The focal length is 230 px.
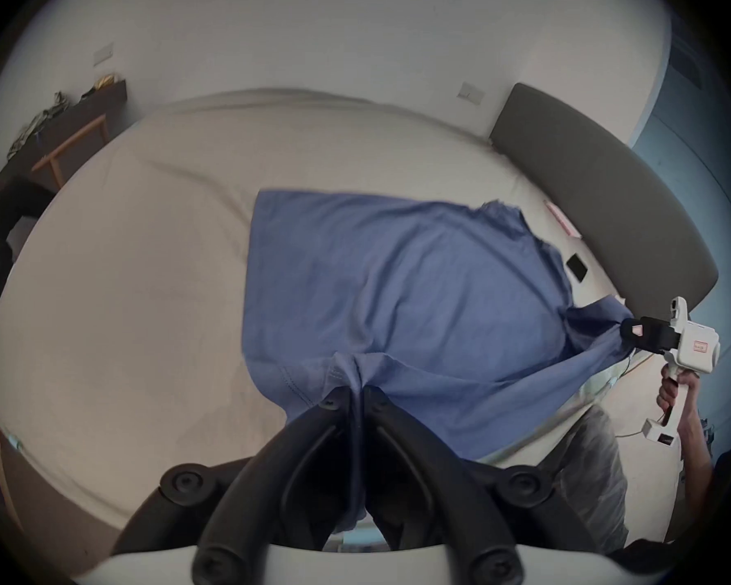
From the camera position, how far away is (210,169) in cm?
36.7

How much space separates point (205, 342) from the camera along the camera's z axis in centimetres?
20.5

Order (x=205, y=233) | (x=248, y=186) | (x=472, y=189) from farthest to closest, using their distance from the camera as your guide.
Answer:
1. (x=472, y=189)
2. (x=248, y=186)
3. (x=205, y=233)

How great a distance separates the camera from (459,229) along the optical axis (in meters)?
0.412

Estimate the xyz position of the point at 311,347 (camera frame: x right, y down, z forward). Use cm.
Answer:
(-5.4, 5.6, 22.5)

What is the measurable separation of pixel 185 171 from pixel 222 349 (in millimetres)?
417

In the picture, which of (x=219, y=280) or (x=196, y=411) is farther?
(x=219, y=280)

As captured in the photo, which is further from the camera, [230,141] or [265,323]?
[230,141]

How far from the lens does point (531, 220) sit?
60.0cm

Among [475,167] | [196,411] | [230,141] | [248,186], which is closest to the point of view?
[196,411]

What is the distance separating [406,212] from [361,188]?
10.4cm

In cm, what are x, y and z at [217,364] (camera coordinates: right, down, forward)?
(-14.9, 7.4, 19.7)

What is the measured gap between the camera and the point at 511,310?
13.08 inches

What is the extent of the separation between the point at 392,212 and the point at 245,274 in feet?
0.872

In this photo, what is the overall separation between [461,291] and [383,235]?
0.146m

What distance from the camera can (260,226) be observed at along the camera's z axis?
308mm

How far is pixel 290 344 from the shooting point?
22.7 cm

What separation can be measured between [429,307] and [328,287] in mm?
131

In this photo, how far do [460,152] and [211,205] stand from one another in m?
0.896

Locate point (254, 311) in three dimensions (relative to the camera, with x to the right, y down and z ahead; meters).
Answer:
(-0.123, 0.022, 0.239)

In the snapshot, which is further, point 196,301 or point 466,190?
point 466,190

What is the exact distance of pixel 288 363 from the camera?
8.43 inches

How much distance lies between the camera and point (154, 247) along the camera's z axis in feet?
0.795
